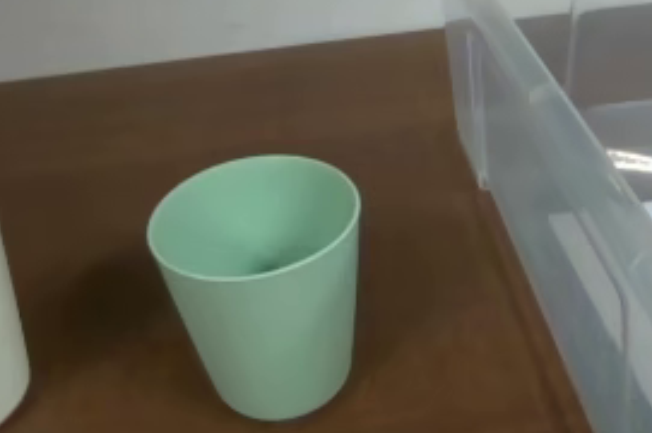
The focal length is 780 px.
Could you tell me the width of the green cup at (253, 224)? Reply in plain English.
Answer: Looks like 6.6 cm.
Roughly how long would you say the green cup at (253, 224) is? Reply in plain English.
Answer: Approximately 10.2 cm.
